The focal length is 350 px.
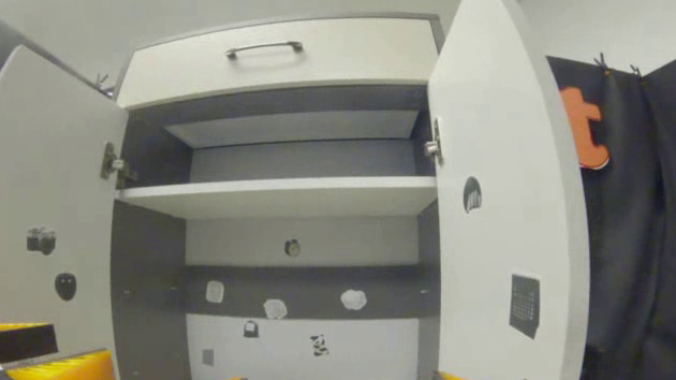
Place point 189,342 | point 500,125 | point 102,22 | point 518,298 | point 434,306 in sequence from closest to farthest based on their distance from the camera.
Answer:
point 518,298
point 500,125
point 434,306
point 189,342
point 102,22

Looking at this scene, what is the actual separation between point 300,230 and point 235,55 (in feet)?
1.205

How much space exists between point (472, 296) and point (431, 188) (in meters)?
0.187

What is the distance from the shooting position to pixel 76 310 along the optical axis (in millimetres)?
318

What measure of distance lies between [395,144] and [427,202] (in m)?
0.199

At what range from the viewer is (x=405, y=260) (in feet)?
1.993

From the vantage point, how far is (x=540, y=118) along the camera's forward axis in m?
0.172

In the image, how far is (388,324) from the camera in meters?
0.578

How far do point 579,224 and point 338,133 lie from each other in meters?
0.526

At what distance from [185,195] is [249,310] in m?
0.294

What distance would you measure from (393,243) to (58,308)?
0.551 metres

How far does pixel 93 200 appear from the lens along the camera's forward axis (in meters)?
0.385

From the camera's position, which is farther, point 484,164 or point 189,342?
point 189,342

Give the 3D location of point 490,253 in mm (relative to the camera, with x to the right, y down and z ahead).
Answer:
(120, 54, 247)

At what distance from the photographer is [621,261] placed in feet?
2.160

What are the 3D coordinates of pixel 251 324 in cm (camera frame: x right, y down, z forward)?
(-16.4, 28.3, 58.5)

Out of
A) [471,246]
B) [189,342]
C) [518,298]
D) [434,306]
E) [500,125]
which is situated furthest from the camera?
[189,342]

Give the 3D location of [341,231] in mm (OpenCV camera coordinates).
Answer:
(7, 86, 627)

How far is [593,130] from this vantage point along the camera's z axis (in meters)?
0.758

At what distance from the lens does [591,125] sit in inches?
29.93

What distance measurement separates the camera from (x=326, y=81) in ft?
1.508

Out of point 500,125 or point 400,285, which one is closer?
point 500,125

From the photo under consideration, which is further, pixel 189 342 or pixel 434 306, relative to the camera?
pixel 189 342
